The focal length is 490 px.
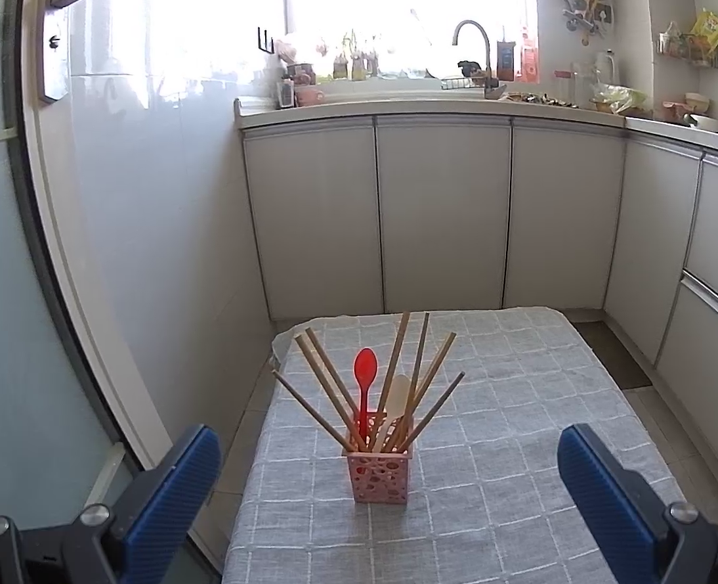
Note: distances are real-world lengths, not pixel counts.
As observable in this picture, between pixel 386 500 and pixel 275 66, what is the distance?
151.5 cm

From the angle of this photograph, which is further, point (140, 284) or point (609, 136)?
point (609, 136)

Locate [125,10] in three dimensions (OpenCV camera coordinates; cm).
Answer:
(-41.6, -49.3, 48.8)

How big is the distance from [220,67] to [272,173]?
0.352 m

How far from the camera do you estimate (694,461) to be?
0.695 meters

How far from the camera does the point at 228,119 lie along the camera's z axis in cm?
100.1

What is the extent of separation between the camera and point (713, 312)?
66.9 centimetres

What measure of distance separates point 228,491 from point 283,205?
80.1 centimetres

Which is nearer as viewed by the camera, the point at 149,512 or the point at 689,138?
the point at 149,512

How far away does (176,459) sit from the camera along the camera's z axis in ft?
0.264

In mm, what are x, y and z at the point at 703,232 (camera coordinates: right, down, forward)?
(812, -157, 697)

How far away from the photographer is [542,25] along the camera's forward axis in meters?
1.306

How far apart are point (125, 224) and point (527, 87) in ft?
5.160

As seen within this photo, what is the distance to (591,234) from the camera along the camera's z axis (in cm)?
114.8

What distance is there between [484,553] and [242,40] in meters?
1.357

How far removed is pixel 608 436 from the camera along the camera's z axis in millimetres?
485

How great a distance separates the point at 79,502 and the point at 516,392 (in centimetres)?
63.0

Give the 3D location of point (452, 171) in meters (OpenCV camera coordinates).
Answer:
(0.263, -0.348, 1.104)

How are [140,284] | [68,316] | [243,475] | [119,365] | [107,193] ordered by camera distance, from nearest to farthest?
[68,316], [119,365], [107,193], [140,284], [243,475]

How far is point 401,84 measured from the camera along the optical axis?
1.492 metres

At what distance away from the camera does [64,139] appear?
1.010 ft

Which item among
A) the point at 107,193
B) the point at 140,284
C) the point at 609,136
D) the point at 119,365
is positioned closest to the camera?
the point at 119,365

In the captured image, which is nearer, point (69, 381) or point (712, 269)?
point (69, 381)
